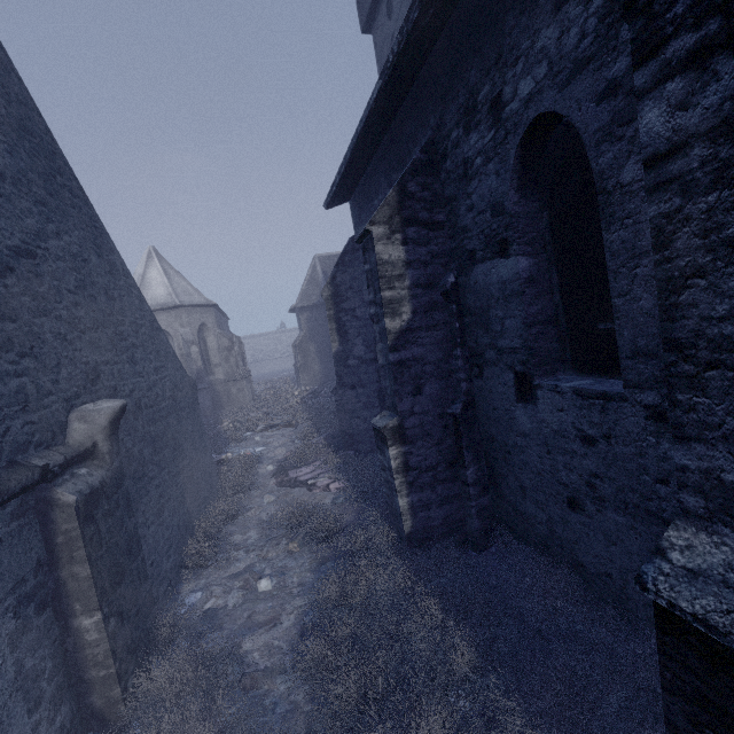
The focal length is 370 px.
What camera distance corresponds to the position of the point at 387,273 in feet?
17.2

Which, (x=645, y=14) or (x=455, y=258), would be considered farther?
(x=455, y=258)

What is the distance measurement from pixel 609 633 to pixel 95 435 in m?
5.82

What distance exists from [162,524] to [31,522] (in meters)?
3.00

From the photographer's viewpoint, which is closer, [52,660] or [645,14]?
[645,14]

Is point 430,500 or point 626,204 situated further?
point 430,500

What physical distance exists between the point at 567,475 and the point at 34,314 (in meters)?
6.05

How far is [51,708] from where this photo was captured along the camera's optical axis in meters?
3.19

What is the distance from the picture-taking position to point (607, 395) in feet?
11.1

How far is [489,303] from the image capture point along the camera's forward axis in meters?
4.83

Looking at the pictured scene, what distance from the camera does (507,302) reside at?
4477mm

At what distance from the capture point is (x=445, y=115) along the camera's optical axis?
16.3 feet

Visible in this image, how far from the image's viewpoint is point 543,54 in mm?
3359

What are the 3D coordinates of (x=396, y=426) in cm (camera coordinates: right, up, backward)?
(42, -86, -532)

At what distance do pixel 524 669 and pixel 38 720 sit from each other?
428 centimetres

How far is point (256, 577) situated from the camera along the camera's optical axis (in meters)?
5.82

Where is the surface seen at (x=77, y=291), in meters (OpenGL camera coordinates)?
(-3.86, 1.00, -4.89)

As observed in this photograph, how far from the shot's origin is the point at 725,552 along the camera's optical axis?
1561 mm

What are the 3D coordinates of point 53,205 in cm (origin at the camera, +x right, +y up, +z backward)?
(-404, 208, -473)

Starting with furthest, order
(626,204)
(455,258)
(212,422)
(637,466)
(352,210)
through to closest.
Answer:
(212,422) → (352,210) → (455,258) → (637,466) → (626,204)

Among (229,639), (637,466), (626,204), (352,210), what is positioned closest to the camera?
(626,204)

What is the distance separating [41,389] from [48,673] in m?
2.61

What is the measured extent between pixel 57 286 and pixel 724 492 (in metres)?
6.24
